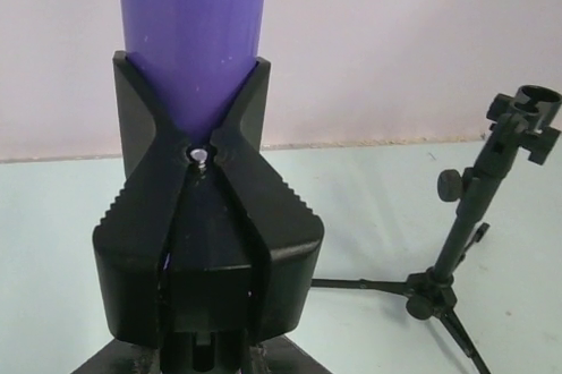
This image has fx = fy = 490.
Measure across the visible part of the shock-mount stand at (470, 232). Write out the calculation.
Real span ≈ 19.0 cm
Edges: (419, 319), (554, 92)
Span in pixels = √((554 - 419)² + (319 - 92)²) = 264 px
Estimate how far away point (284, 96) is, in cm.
56.7
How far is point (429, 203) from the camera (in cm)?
52.4
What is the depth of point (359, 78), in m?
0.553
